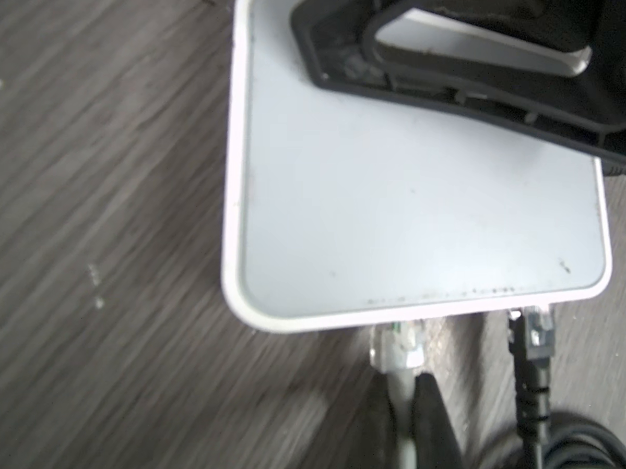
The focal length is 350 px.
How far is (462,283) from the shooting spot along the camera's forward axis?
0.082 metres

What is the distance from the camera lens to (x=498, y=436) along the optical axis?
4.31 inches

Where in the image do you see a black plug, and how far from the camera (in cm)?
(533, 338), 9.5 cm

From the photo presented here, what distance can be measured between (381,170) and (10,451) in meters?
0.087

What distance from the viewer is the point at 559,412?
0.115m

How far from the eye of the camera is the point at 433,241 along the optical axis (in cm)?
8.1

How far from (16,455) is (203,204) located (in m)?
0.054

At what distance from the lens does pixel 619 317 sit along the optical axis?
0.404 feet

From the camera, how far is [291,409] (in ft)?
0.317

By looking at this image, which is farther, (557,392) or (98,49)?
(557,392)

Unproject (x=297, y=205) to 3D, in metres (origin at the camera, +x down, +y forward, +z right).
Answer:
(-0.006, 0.075, -0.002)

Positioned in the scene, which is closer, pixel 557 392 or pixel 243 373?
pixel 243 373

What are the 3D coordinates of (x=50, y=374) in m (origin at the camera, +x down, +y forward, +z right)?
(0.025, 0.087, -0.049)

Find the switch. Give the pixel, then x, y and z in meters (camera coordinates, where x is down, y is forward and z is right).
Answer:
(401, 221), at (-0.003, 0.080, 0.021)

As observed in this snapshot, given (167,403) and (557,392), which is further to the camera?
(557,392)

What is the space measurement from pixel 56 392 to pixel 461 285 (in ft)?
0.285

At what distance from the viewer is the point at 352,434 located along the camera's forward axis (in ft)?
0.328

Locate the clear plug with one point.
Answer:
[396, 344]

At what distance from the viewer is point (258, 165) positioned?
0.073 m

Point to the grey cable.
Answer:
(401, 438)

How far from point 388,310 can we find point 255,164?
4.0 cm
